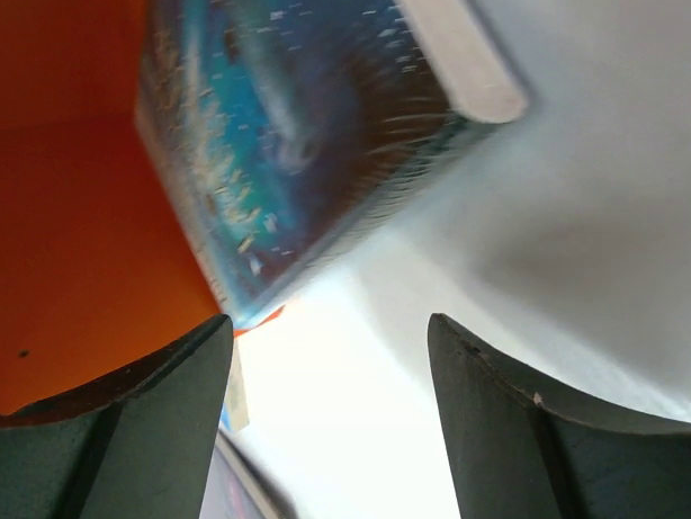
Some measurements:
Relative to the camera, the spot at pixel (398, 175) sits at a depth of 4.5 inches.
In this image, the depth of the spot at pixel (395, 445) is roughly 9.4 inches.
Comparing the spot at pixel (422, 70) with the spot at pixel (544, 269), the object at greater depth is the spot at pixel (544, 269).
Relative to the camera, the spot at pixel (42, 244) sits at a depth of 10.7 inches.
The camera sees the spot at pixel (433, 46) at a depth of 3.8 inches.
From the lens, the spot at pixel (0, 29) is about 10.8 inches away.
